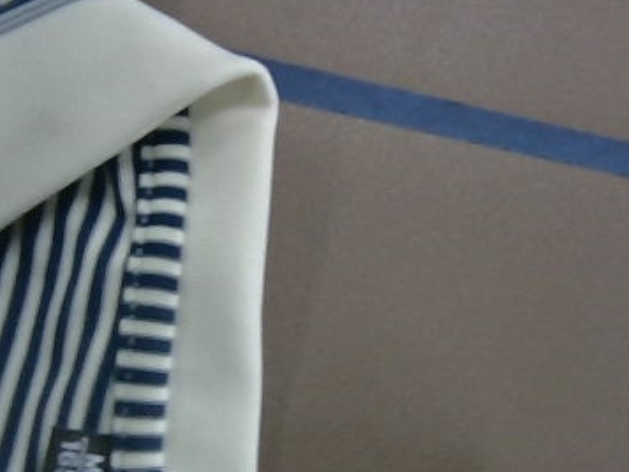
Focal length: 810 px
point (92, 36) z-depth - 18 centimetres
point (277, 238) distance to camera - 19 centimetres
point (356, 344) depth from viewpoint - 19 centimetres
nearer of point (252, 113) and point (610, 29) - Point (252, 113)
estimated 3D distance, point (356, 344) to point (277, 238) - 3 centimetres
